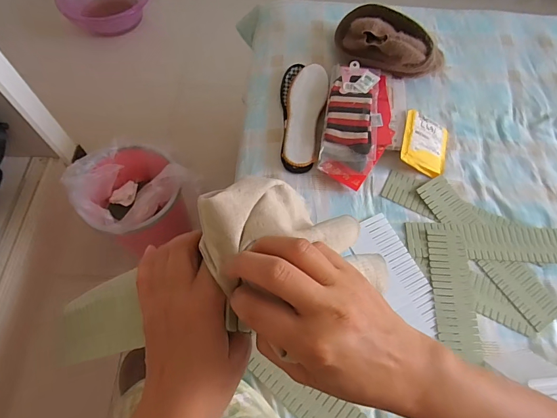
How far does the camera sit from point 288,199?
0.947 feet

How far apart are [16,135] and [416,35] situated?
3.427ft

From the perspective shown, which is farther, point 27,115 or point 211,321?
point 27,115

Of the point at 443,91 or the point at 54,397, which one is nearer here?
the point at 443,91

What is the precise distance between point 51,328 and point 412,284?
0.981 metres

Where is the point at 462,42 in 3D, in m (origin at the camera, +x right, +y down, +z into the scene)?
(0.444, -0.402, 0.861)

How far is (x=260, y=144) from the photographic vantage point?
29.56 inches

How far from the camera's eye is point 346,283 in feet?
0.714

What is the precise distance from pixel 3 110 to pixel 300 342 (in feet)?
3.554

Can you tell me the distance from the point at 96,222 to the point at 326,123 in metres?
0.557

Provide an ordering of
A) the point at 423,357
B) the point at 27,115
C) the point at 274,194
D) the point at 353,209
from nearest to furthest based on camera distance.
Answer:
the point at 423,357 → the point at 274,194 → the point at 353,209 → the point at 27,115

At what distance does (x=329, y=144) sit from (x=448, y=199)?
10.03 inches

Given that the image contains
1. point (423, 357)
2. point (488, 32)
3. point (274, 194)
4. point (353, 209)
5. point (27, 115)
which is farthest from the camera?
point (27, 115)

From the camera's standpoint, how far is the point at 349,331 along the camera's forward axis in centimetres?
20.1

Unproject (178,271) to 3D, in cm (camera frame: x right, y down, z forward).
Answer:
(-6.8, 4.4, 25.9)

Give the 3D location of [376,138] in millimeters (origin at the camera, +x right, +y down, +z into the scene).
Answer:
(187, -135, 690)

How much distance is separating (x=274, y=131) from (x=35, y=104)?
0.711m

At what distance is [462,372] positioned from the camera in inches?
9.00

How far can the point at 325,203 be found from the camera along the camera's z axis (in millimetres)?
696

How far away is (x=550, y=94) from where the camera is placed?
0.797 meters

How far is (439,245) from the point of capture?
65.1 cm

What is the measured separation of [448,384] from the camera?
0.731ft

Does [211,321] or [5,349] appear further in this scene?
[5,349]
